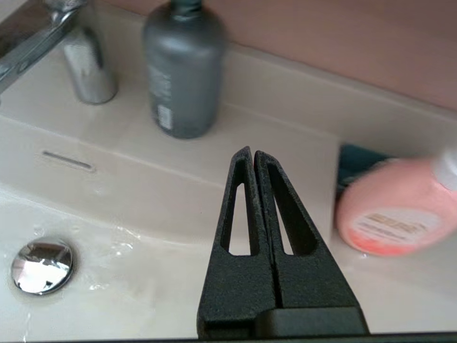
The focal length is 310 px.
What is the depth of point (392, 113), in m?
0.33
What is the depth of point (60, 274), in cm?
36.1
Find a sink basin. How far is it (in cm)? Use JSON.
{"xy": [127, 200], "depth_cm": 36.8}
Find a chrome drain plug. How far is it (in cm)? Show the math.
Position in the image: (42, 266)
Edge pixels: (35, 240), (53, 292)
Apparent size = sqrt((53 - 35)^2 + (292 - 240)^2) = 55 px
True size: about 6.9 cm
Distance from the camera = focal length * true size / apparent size = 310 * 6.9 / 55 = 38.9 cm
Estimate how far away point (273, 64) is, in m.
0.32
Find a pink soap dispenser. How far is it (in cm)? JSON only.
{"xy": [403, 205], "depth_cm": 27.4}
